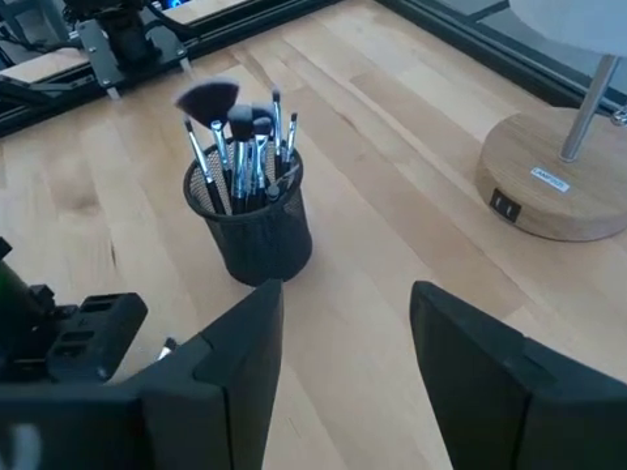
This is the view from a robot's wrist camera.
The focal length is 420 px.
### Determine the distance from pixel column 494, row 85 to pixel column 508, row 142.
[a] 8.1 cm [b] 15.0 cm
b

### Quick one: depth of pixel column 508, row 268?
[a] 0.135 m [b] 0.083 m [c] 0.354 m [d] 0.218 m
c

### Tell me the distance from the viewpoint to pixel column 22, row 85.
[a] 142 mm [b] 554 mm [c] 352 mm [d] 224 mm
b

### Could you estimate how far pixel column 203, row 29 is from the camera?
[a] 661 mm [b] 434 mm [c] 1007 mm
a

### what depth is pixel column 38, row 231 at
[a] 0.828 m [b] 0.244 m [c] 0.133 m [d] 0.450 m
d

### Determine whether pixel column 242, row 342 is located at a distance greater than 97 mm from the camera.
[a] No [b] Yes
a

